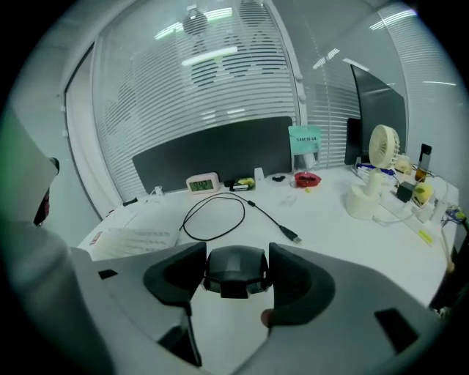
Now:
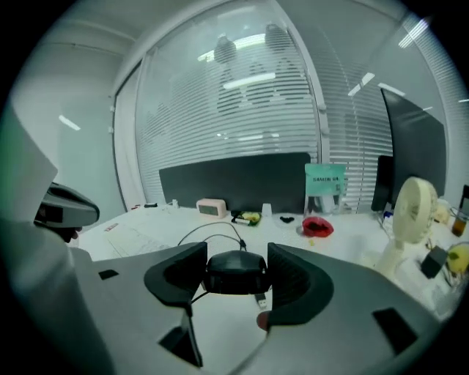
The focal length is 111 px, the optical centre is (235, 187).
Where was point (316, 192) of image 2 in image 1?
[300, 150]
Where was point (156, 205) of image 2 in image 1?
[136, 199]
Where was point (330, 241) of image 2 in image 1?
[320, 187]
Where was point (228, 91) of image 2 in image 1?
[202, 62]
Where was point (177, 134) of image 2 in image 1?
[147, 113]
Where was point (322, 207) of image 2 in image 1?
[306, 164]
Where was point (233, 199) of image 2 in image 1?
[223, 171]
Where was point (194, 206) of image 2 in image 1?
[183, 186]
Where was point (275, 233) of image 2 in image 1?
[273, 191]
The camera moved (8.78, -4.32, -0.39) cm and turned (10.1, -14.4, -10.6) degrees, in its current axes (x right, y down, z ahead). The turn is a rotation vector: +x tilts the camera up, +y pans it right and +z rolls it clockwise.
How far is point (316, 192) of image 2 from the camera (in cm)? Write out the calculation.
Same point in image 1: (300, 150)
Lens distortion: too large to triangulate
Depth ≈ 35.8 cm
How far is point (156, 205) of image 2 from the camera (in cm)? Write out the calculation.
Same point in image 1: (136, 199)
Lens distortion: too large to triangulate
Depth ≈ 71.7 cm
